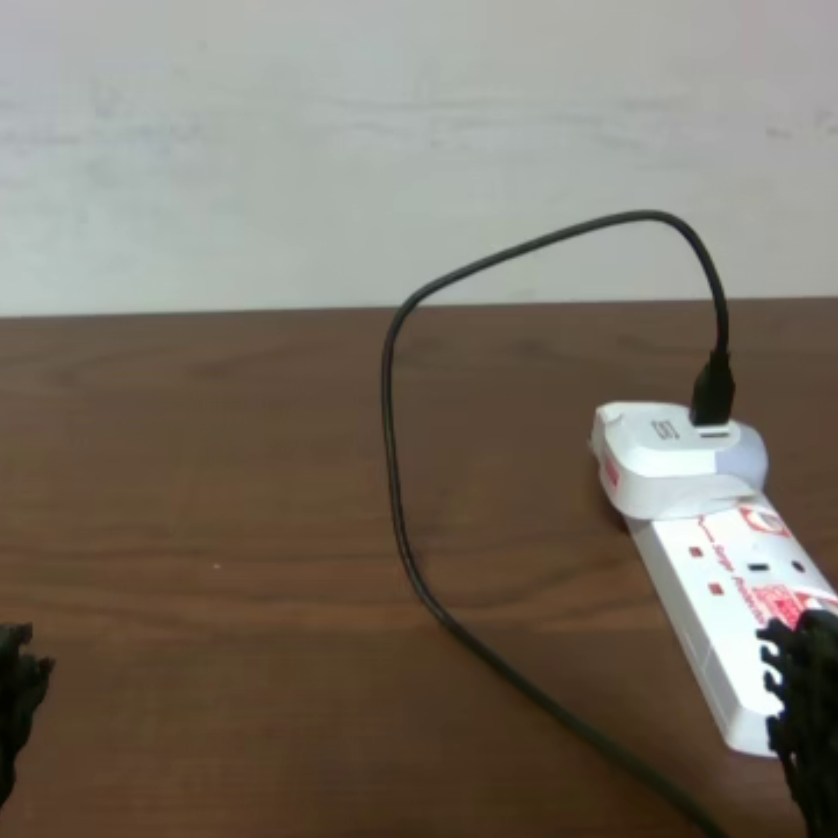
**Is the black plug at pixel (x=711, y=406) positioned to the left or right of the gripper in this frame?
[A] right
[B] left**
[A] right

**How far is the black plug at pixel (x=711, y=406) in front of your fingers, counting only the gripper's forward direction?
[A] 11.5cm
[B] 24.0cm**
[B] 24.0cm

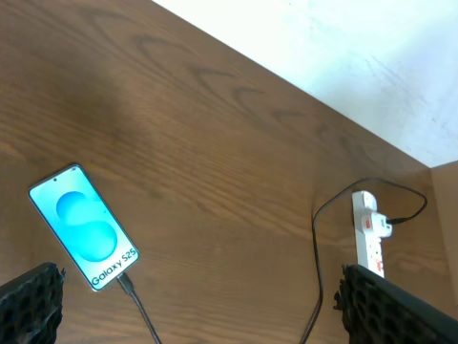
**Is the phone at pixel (x=86, y=227) positioned to the left or right of the gripper in this frame?
[A] right
[B] left**
[B] left

**How far is the phone at pixel (x=86, y=227) in front of your fingers, counting only the gripper's forward direction?
[A] 23.8cm
[B] 38.1cm**
[A] 23.8cm

